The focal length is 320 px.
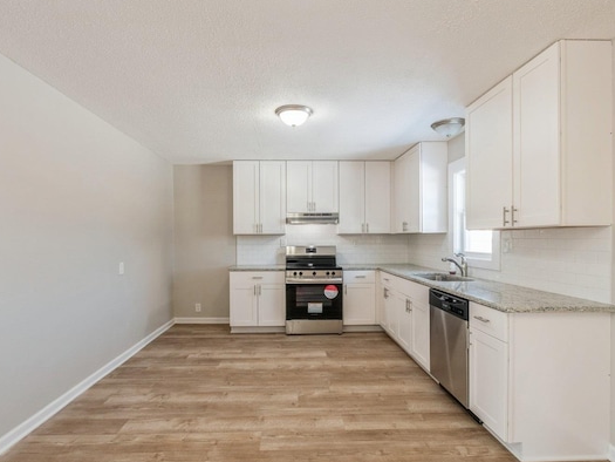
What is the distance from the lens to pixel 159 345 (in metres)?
4.00

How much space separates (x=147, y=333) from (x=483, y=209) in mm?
4060

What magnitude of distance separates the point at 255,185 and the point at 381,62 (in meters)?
2.97

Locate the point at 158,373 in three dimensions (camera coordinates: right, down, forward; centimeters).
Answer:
(-152, 145, 318)

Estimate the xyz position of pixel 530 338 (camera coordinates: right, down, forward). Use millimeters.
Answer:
(1364, 661, 2041)

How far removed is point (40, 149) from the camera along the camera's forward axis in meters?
2.29

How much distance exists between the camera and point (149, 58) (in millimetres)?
2007

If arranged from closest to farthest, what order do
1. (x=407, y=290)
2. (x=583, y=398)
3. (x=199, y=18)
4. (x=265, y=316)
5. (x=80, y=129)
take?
(x=199, y=18) < (x=583, y=398) < (x=80, y=129) < (x=407, y=290) < (x=265, y=316)

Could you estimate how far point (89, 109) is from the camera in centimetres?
283

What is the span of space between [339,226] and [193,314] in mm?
2691

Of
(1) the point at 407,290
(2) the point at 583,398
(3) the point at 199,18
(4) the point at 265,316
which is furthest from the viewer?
(4) the point at 265,316

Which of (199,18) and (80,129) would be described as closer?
(199,18)

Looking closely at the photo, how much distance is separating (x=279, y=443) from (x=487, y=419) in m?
1.42

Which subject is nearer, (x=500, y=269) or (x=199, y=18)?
(x=199, y=18)

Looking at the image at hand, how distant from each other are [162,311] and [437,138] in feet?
14.4

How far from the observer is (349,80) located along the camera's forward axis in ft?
7.83

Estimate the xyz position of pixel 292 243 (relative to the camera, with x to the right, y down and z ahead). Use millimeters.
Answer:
(-257, 199, 5118)

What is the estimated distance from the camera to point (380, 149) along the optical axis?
14.3ft

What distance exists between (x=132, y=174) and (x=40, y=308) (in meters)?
1.92

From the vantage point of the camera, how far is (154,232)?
4302 millimetres

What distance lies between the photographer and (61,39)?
1.81 m

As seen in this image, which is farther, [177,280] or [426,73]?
[177,280]

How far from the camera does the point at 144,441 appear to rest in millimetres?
2119
